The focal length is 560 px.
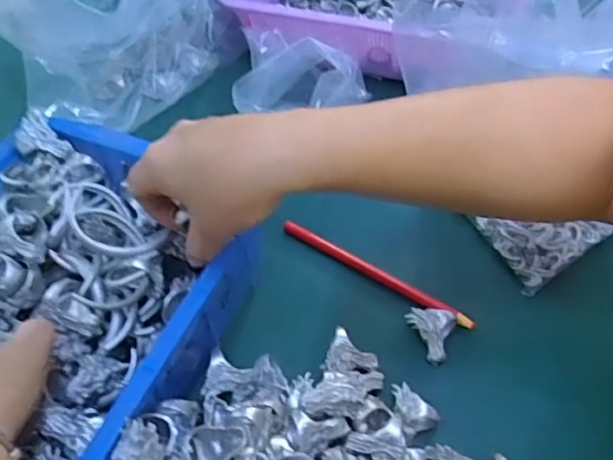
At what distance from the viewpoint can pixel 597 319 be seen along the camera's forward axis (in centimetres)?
40.5

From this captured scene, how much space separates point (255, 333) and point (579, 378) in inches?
9.21

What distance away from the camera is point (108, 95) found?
0.59m

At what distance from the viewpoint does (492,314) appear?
415 millimetres

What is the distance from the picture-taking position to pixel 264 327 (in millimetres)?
417

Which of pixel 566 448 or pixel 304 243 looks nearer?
pixel 566 448

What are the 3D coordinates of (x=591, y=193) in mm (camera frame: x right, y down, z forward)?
(154, -19, 293)

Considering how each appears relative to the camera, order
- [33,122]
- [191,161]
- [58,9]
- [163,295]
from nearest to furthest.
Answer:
[191,161] < [163,295] < [33,122] < [58,9]

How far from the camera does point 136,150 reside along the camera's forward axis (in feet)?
1.40

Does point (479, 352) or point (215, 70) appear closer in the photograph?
point (479, 352)

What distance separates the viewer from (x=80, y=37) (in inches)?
20.84

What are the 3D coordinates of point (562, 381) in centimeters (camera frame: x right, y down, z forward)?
(18.0, 10.7, 38.4)

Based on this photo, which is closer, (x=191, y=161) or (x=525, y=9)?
(x=191, y=161)

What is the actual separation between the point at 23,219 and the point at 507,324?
35.5cm

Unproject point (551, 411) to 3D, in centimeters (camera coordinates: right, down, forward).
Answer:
(16.6, 12.3, 37.1)

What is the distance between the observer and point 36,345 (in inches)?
12.28

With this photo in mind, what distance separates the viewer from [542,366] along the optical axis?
391 mm

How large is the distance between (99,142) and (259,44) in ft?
0.64

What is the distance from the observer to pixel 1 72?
2.015 ft

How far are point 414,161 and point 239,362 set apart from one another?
0.640 feet

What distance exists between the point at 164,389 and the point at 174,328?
0.155ft

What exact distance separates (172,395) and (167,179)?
0.448ft

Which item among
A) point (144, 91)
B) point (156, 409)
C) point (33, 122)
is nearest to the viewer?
point (156, 409)
